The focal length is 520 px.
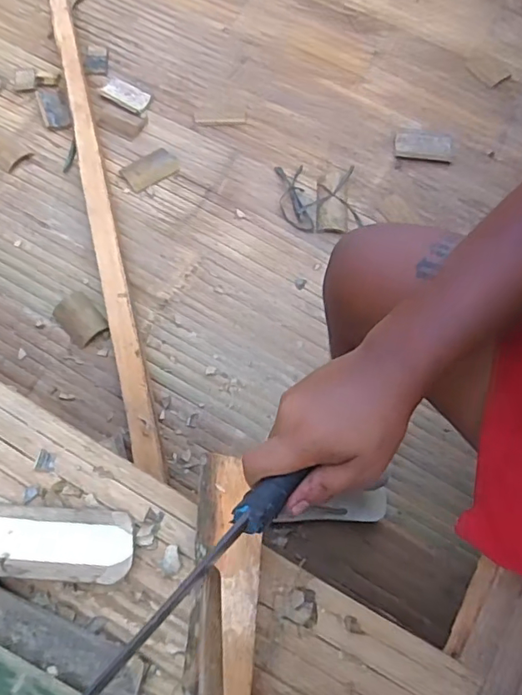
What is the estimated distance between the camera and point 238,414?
96.9cm

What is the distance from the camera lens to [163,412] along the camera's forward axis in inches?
38.10

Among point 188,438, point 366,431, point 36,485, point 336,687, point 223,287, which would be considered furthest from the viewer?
point 223,287

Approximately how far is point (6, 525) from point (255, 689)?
0.25 m

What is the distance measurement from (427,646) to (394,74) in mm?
1263

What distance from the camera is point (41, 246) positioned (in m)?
1.08

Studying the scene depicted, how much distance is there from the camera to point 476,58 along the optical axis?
4.198 feet

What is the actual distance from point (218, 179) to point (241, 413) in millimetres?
538

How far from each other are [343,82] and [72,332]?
87.9 cm

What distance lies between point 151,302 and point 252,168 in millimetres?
397

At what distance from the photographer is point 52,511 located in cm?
45.6

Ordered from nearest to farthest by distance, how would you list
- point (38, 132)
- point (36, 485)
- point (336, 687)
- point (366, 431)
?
point (366, 431) → point (336, 687) → point (36, 485) → point (38, 132)

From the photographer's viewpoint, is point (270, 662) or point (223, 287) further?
point (223, 287)

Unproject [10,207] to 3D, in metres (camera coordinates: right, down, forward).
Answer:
(-0.536, -0.299, 1.108)

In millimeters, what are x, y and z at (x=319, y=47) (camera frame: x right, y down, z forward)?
(149, -758, 1309)

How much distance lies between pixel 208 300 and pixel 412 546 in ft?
1.95

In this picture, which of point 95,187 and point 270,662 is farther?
point 95,187

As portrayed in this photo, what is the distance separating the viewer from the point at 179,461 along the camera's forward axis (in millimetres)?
947

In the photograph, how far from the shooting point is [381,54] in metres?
1.29

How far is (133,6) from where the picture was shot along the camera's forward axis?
1.31m

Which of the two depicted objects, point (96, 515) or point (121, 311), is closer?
point (96, 515)

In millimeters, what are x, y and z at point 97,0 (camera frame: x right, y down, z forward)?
(-411, -875, 1303)

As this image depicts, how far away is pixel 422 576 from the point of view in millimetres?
872
